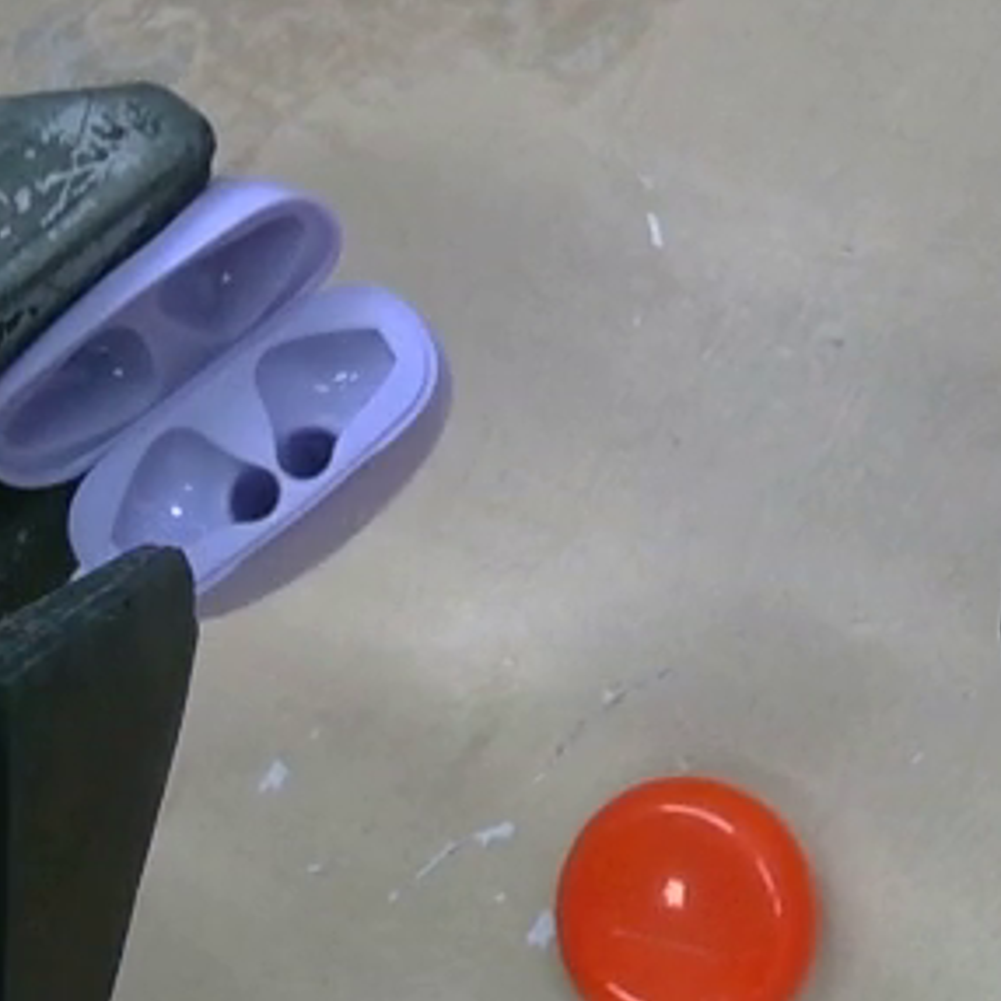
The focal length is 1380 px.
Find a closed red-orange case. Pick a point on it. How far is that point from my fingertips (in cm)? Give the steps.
Where the fingertips would meet: at (597, 577), depth ≈ 15.0 cm
Closed red-orange case: at (687, 911), depth ≈ 24.9 cm
Ahead = object depth − fingertip depth = 24.9 − 15.0 = 9.9 cm
Right of the fingertips ≈ 1.6 cm
Down from the fingertips ≈ 7.1 cm
Total distance = √(ahead² + right² + down²) = √(9.9² + 1.6² + 7.1²) = 12.3 cm
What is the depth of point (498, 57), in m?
0.36
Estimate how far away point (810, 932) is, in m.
0.25
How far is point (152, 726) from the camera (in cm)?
13.6
